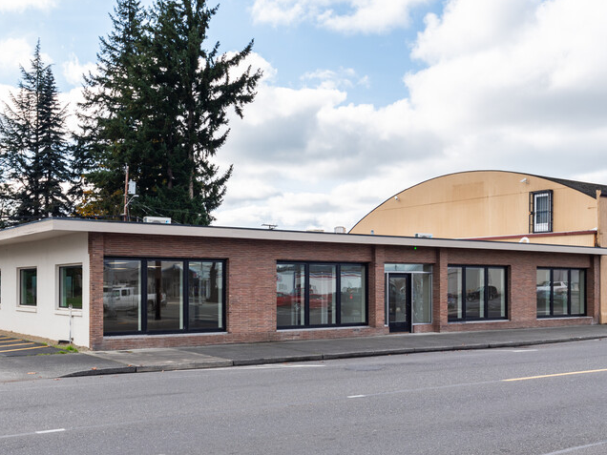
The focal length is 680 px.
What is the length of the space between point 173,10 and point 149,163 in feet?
29.7

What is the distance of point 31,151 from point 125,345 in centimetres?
3732

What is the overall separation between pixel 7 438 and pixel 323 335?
15.2 meters

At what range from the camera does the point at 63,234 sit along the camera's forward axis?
752 inches

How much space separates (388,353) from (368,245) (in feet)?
18.6

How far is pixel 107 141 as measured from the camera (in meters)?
43.5

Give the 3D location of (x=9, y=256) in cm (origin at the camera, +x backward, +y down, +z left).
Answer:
(-2315, 99, 1023)

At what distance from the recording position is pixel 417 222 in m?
39.9

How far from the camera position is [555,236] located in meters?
33.0

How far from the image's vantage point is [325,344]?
786 inches

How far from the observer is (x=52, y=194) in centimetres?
5054

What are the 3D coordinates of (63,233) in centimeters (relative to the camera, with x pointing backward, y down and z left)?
(-1897, 16, 680)

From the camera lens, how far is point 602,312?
31.4 metres

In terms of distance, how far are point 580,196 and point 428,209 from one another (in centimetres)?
923

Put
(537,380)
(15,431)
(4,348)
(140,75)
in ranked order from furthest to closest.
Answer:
(140,75) > (4,348) > (537,380) > (15,431)

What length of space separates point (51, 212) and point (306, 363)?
3950cm

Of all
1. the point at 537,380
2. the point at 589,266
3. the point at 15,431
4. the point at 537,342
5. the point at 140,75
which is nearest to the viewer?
the point at 15,431

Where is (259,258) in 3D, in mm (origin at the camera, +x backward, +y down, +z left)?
(-20986, 976, 1378)

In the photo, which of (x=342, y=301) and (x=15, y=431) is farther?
(x=342, y=301)

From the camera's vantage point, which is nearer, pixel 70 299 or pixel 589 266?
pixel 70 299

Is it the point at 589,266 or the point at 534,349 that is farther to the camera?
the point at 589,266

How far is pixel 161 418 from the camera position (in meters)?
8.91

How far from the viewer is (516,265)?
1104 inches
